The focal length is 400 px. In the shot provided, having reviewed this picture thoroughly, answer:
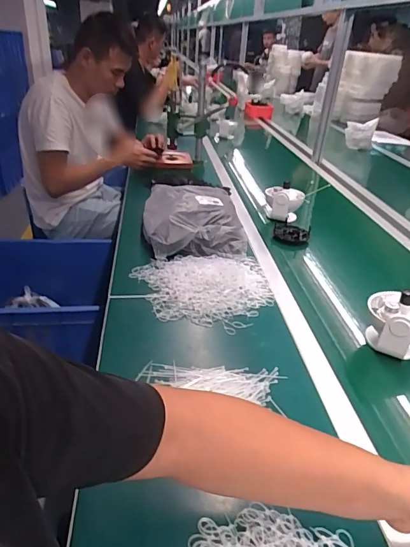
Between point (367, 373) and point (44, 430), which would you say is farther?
point (367, 373)

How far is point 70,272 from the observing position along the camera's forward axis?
1393 millimetres

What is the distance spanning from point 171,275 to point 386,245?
80.3 cm

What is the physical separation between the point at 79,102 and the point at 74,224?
1.367ft

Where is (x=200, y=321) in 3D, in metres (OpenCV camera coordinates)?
(-0.008, 0.094, 0.778)

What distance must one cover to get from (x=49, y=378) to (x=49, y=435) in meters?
0.037

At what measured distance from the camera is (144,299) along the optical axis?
0.826 m

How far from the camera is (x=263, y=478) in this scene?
387 millimetres

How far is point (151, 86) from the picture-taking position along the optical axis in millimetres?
2294

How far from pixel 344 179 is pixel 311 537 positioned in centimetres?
159.6

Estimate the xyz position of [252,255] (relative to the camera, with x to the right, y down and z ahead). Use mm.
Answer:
(121, -46, 1015)

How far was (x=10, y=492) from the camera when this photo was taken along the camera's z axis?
243mm

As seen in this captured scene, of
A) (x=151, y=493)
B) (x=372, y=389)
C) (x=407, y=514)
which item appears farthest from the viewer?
(x=372, y=389)

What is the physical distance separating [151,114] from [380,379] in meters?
2.278

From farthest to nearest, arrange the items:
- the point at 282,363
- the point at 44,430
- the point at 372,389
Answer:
the point at 372,389
the point at 282,363
the point at 44,430

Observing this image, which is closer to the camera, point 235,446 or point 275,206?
point 235,446

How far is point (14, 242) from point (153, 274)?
711mm

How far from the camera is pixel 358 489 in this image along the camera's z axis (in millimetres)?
381

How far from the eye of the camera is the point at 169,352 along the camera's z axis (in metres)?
0.687

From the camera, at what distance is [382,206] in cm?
147.0

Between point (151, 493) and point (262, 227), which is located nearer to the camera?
point (151, 493)

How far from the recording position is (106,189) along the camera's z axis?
174.6 cm

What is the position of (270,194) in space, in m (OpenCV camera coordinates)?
(0.203, -0.247, 1.242)
